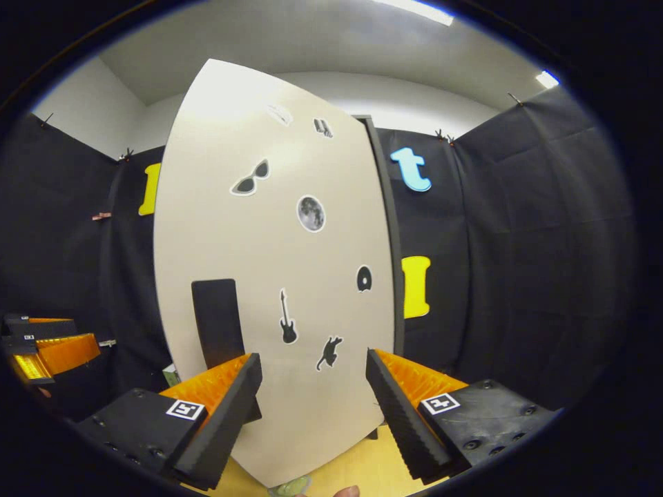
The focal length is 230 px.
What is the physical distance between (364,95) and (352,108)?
22.5 centimetres

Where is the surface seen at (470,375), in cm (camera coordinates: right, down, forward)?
(83.3, 80.8, 88.4)

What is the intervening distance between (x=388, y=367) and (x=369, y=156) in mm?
400

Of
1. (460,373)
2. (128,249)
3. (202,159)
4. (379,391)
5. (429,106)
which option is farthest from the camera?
(429,106)

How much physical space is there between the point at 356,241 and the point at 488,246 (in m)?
0.960

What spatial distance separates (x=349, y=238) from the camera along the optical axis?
29.6cm

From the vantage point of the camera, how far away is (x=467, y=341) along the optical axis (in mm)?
980

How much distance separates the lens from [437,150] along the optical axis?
1.056 meters

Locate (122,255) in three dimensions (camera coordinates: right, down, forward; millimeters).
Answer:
(-774, 24, 551)

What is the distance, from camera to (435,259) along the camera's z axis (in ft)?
3.278

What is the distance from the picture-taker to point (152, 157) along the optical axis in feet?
2.068

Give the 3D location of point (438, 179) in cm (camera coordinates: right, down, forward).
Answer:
(57.8, -41.1, 102.9)

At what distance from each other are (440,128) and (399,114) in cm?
29.8

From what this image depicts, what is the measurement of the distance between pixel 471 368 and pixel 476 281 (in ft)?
1.899

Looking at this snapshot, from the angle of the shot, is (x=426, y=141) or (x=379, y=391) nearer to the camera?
(x=379, y=391)

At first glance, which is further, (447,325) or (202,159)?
(447,325)

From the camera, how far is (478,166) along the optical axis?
0.907 meters

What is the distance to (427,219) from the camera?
1.003 metres

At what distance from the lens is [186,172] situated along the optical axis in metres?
0.144

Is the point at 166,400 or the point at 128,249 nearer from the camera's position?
the point at 166,400

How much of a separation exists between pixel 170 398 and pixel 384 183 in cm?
44.2

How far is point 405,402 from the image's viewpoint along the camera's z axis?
7.4cm

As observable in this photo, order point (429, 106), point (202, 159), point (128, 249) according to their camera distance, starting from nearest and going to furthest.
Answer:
point (202, 159) → point (128, 249) → point (429, 106)
